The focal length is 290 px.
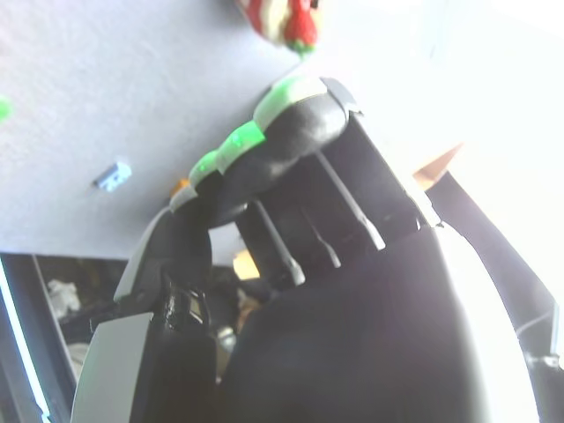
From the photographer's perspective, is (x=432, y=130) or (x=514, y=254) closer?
(x=432, y=130)

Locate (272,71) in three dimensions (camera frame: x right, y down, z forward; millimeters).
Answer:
(-30, -161, 304)

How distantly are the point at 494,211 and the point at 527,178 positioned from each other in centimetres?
12.0

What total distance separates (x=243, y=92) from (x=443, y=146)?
208 millimetres

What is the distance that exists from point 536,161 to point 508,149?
45 mm

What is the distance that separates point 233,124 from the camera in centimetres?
34.3

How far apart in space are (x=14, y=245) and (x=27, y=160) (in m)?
0.14

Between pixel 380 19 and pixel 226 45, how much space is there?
0.594ft

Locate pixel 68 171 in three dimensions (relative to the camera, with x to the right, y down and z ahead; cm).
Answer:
(-22.1, -5.1, 27.2)

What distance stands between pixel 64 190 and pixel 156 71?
0.16 m

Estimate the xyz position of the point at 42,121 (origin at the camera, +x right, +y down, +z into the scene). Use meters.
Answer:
(-0.200, -0.080, 0.219)

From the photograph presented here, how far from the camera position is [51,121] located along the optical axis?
0.22m

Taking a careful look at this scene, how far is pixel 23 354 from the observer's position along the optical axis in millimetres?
461

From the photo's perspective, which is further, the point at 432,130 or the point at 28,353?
the point at 28,353

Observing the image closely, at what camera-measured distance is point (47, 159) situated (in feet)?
0.82

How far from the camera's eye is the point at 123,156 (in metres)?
0.29

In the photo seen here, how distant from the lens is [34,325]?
506mm

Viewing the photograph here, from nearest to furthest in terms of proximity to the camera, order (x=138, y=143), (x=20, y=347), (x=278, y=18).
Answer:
1. (x=278, y=18)
2. (x=138, y=143)
3. (x=20, y=347)

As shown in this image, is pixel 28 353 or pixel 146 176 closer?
pixel 146 176

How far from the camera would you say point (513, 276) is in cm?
58.1

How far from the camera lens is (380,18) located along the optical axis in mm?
318

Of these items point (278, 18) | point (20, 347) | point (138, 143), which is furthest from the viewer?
point (20, 347)

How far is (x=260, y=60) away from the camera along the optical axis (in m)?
0.28
